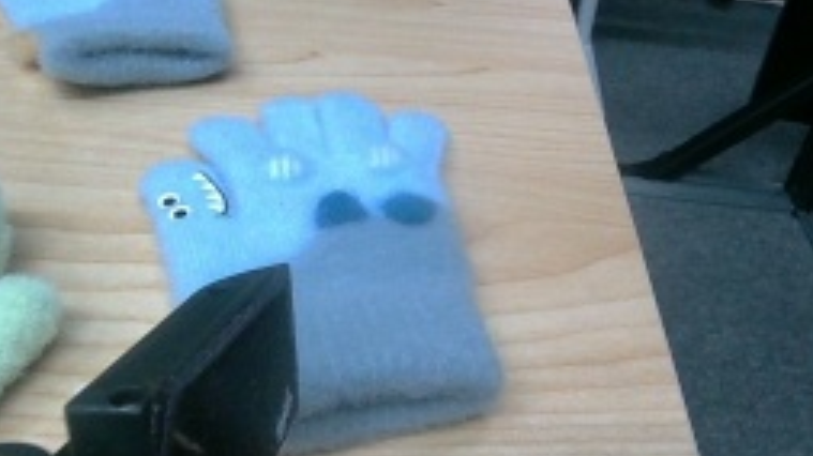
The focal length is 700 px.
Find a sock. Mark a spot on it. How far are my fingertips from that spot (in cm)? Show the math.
Where the fingertips would meet: at (545, 316), depth ≈ 11.2 cm
Sock: at (120, 4), depth ≈ 24.9 cm
Forward = object depth − fingertip depth = 24.9 − 11.2 = 13.7 cm
Right of the fingertips ≈ -14.2 cm
Down from the fingertips ≈ -10.4 cm
Straight-line distance = √(forward² + right² + down²) = √(13.7² + (-14.2)² + (-10.4)²) = 22.3 cm
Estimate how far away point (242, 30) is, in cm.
27.5
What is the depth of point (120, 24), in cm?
22.8
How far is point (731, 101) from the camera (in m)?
1.603
